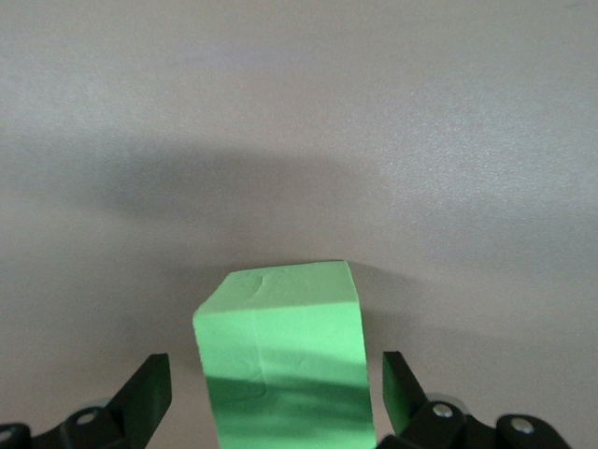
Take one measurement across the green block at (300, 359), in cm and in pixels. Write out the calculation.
Physical size ≈ 5.8 cm
Edge pixels: (204, 371), (364, 352)
Size in pixels = √((364 - 204)² + (371 - 352)²) = 161 px
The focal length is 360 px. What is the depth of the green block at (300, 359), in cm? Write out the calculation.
Depth = focal length · physical size / size in pixels = 360 · 5.8 / 161 = 13.0 cm
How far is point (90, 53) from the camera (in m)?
0.172
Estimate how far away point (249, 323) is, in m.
0.127
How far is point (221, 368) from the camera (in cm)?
13.0
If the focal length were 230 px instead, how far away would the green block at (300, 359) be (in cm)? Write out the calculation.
Depth = focal length · physical size / size in pixels = 230 · 5.8 / 161 = 8.3 cm
